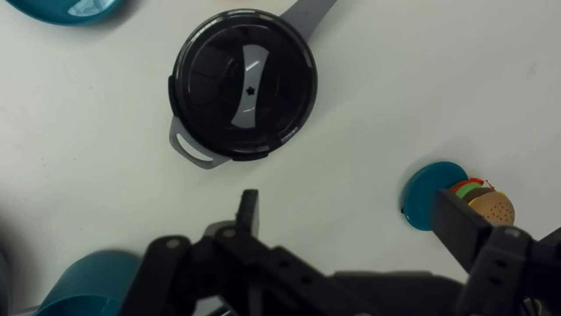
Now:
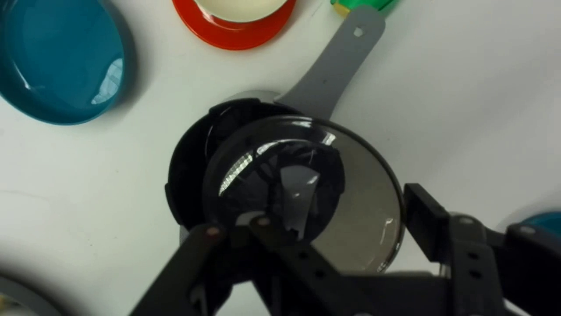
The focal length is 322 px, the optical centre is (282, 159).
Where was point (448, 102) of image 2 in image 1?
[380, 65]
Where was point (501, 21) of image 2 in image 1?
[418, 10]
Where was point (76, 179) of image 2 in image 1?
[43, 91]
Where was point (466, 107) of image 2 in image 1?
[391, 71]
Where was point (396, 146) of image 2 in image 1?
[341, 96]
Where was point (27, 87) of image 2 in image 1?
out of view
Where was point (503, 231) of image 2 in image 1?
[410, 175]
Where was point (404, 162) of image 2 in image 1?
[346, 110]
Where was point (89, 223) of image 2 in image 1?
[47, 141]
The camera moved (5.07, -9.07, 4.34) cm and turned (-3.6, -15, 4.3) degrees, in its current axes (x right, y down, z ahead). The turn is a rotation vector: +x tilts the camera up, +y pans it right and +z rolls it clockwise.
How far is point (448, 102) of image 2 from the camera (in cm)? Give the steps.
In image 1: (380, 65)
Lens distortion: small
Corrected for the turn = (380, 65) rotated by (3.6, 15, -4.3) degrees = (477, 17)
Parallax in y = 17 − 102 = -85 px
Pixels from centre = 17 − 159 = -142 px
Depth = (focal length × move down − pixels from centre × move ahead) ÷ parallax = (322 × (-9.07) − (-142) × 4.34) ÷ (-85) = (-2920.54 − (-616.28)) ÷ (-85) = -2304.26 ÷ (-85) = 27.1 cm
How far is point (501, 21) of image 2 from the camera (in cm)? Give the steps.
In image 1: (418, 10)
Lens distortion: small
Corrected for the turn = (418, 10) rotated by (3.6, 15, -4.3) degrees = (524, -58)
Parallax in y = -58 − 21 = -79 px
Pixels from centre = -58 − 159 = -217 px
Depth = (focal length × move down − pixels from centre × move ahead) ÷ parallax = (322 × (-9.07) − (-217) × 4.34) ÷ (-79) = (-2920.54 − (-941.78)) ÷ (-79) = -1978.76 ÷ (-79) = 25.0 cm
